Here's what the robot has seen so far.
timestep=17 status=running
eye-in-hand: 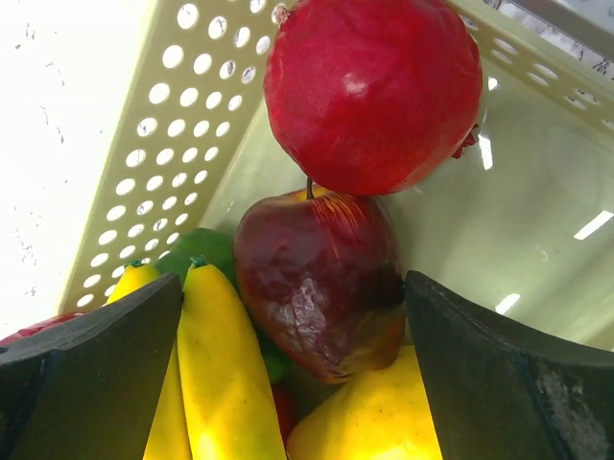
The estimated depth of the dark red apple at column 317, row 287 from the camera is 13.0cm.
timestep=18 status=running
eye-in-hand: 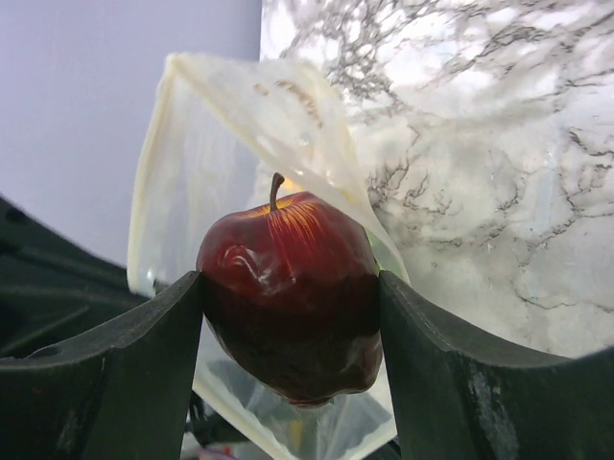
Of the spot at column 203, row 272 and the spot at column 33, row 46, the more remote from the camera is the spot at column 33, row 46.
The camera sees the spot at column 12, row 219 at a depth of 16.2cm.
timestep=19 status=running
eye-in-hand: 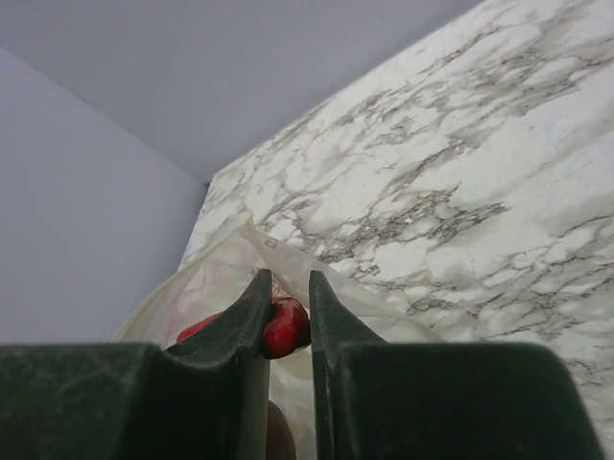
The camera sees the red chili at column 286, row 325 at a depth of 10.7cm.
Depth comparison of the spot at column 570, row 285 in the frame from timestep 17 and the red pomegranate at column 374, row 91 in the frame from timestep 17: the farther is the spot at column 570, row 285 in the frame from timestep 17.
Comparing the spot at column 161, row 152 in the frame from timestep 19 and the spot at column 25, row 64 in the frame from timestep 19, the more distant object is the spot at column 161, row 152 in the frame from timestep 19.
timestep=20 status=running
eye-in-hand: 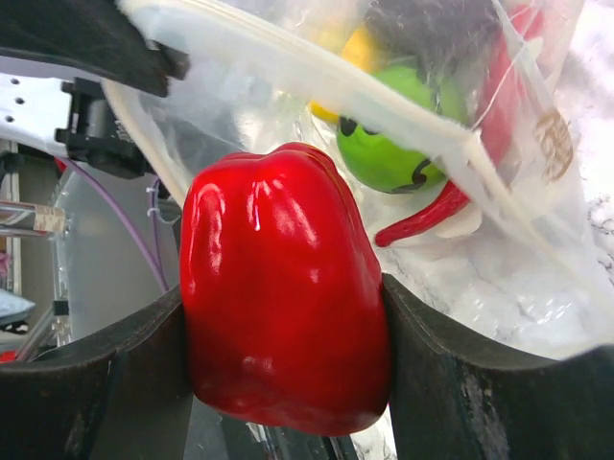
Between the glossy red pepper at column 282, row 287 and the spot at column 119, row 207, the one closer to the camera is the glossy red pepper at column 282, row 287.
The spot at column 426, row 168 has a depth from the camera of 21.3cm.
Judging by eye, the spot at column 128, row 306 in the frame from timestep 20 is 55.1cm from the camera.
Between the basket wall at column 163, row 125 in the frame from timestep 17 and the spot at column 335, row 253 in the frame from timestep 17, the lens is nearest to the spot at column 335, row 253 in the frame from timestep 17.
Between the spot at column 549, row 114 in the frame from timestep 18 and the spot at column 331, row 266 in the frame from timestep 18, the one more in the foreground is the spot at column 331, row 266 in the frame from timestep 18.
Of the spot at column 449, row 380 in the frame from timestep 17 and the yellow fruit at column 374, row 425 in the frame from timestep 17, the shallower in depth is the spot at column 449, row 380 in the frame from timestep 17.
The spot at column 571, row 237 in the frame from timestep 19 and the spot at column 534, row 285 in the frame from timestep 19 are 4.2cm apart.
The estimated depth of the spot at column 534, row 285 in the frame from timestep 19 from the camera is 25.5cm.
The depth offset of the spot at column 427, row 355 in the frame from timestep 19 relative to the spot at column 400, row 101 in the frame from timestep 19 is -44.5cm.
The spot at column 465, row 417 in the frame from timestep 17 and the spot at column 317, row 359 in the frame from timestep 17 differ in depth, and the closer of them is the spot at column 465, row 417 in the frame from timestep 17.
